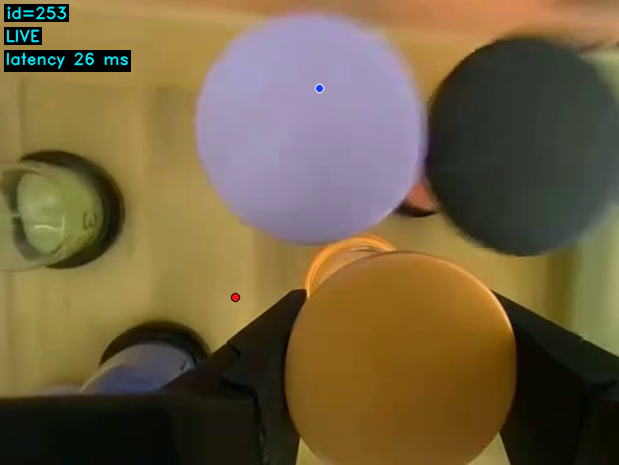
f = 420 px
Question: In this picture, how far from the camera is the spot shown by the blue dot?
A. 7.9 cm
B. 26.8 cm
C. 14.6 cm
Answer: A

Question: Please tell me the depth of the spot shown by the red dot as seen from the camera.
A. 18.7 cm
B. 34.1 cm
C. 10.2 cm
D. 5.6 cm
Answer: A

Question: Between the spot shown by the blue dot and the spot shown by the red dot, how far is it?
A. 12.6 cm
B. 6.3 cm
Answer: A

